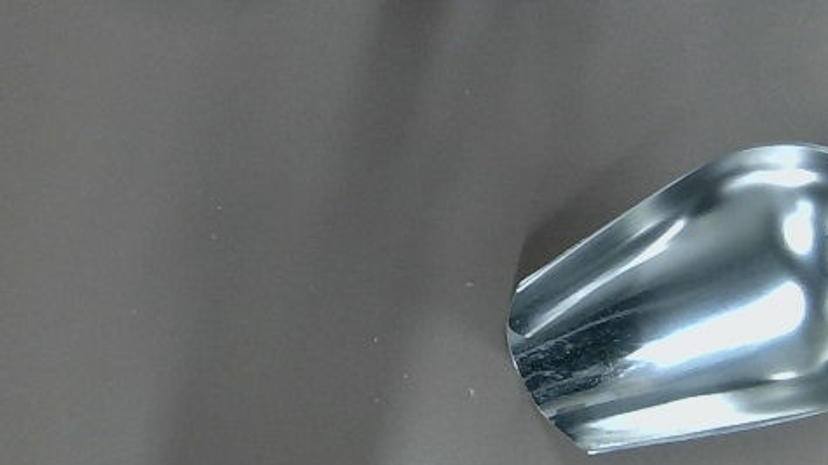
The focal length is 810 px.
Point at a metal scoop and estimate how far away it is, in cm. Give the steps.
Location: (757, 293)
Endpoints: (737, 151), (787, 418)
Size in the image = √((787 − 737)² + (418 − 151)²) = 272 px
True size ≈ 9.9 cm
Depth = focal length × true size ÷ size in the image = 810 × 9.9 ÷ 272 = 29.5 cm
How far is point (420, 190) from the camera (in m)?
0.327
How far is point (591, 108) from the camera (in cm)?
32.5
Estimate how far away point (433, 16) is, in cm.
32.7
